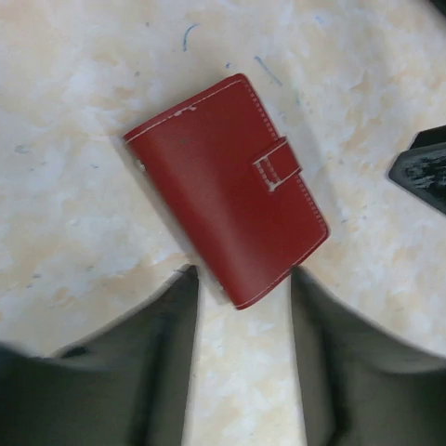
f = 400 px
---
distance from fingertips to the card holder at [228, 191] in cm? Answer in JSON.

{"result_cm": 6.6}

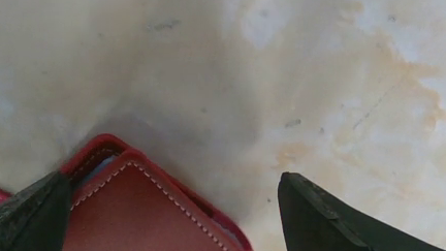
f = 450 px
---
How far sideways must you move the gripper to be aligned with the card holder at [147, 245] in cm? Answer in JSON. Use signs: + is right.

{"right_cm": -1.0}

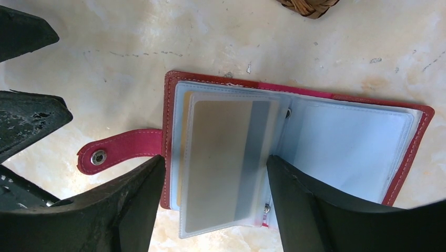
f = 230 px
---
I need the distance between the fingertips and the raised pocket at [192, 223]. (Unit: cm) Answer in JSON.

{"result_cm": 4.5}

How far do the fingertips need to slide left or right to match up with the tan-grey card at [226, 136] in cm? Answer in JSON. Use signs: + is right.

{"right_cm": 0.6}

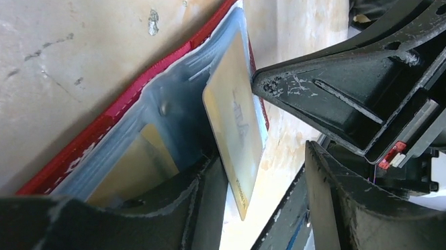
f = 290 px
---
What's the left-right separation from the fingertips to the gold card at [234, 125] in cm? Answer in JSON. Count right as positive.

{"right_cm": -1.4}

